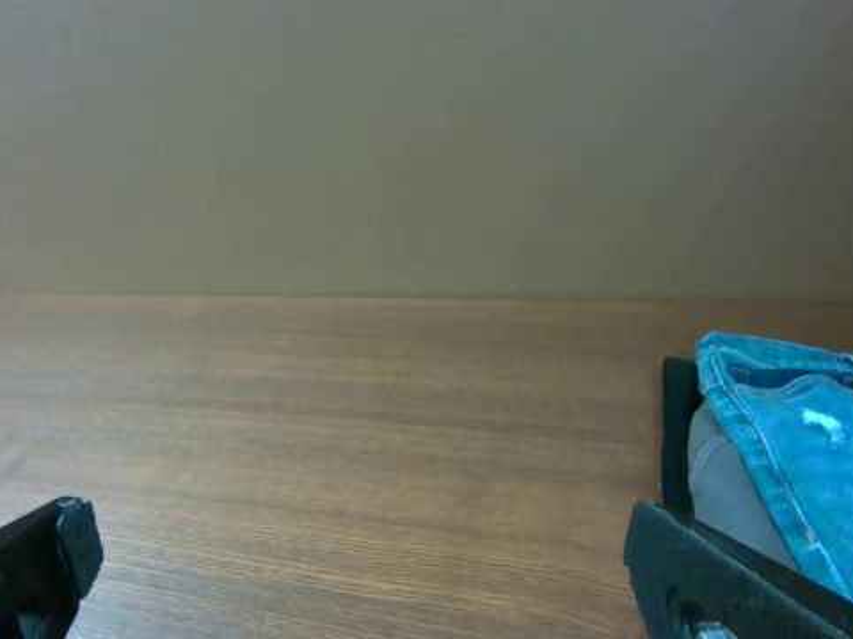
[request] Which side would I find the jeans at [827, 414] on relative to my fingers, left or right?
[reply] right
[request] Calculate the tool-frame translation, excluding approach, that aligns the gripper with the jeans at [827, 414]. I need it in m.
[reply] right by 0.270, down by 0.119
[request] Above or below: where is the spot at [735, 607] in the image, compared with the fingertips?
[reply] below
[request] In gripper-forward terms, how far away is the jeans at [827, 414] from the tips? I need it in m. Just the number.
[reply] 0.210
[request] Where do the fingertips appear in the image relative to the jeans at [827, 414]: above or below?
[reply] below
